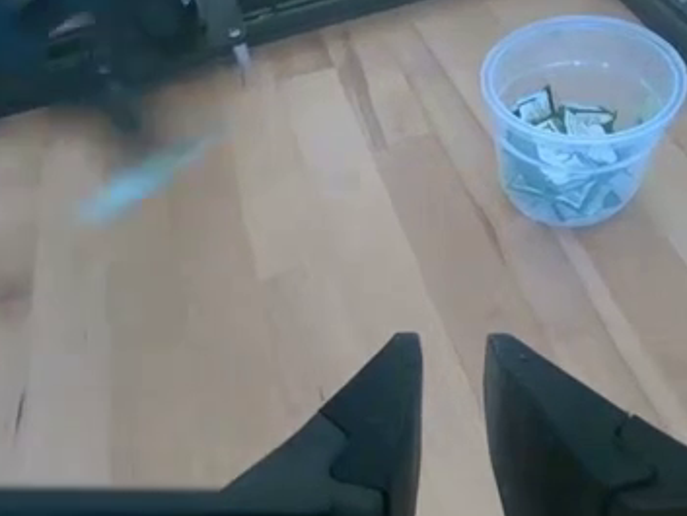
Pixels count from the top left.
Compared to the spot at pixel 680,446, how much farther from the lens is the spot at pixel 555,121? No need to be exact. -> 13 in
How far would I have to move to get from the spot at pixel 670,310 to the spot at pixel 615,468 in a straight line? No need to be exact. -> 12 in
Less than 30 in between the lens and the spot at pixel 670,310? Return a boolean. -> true
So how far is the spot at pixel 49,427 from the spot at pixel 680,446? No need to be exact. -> 14 in
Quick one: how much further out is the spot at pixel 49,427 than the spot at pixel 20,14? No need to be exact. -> 5 in
